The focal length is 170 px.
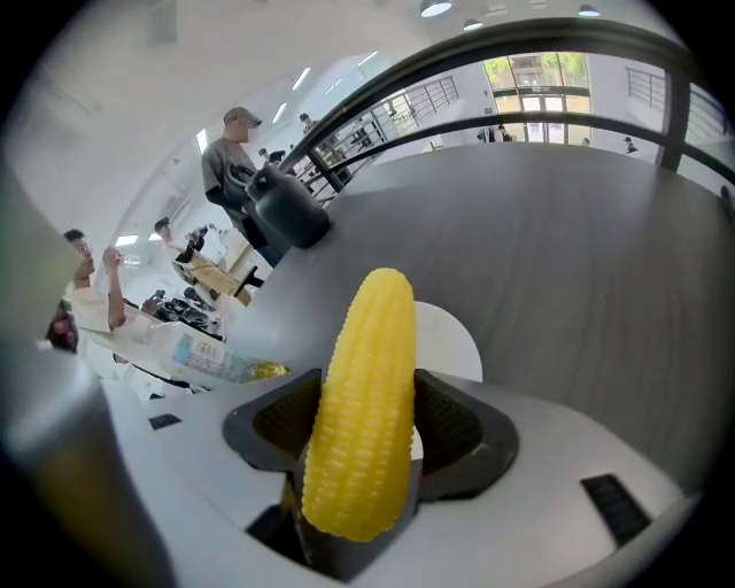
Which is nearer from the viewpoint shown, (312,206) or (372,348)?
(372,348)

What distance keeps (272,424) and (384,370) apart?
0.05 m

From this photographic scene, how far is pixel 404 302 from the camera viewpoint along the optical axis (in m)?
0.10

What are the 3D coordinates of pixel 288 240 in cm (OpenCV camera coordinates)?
(-20.7, -13.8, 41.4)

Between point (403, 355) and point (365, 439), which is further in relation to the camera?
point (403, 355)

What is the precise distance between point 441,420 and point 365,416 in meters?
0.03

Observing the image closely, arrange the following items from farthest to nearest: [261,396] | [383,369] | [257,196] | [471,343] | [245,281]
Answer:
[245,281], [257,196], [471,343], [383,369], [261,396]

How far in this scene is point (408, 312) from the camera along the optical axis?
99 millimetres

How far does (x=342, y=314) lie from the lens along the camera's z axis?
0.755ft

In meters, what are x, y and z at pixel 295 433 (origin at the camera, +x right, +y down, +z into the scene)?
(-0.034, 0.065, 0.065)

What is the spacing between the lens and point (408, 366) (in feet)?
0.27

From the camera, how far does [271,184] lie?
311 mm

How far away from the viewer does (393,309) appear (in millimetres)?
97

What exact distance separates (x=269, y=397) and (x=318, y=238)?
0.40m

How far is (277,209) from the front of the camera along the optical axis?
34.3 centimetres

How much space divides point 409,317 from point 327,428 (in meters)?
0.07

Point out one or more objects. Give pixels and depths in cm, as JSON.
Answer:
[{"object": "corn cob", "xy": [364, 345], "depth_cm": 8.4}]

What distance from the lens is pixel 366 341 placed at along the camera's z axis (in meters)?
0.09
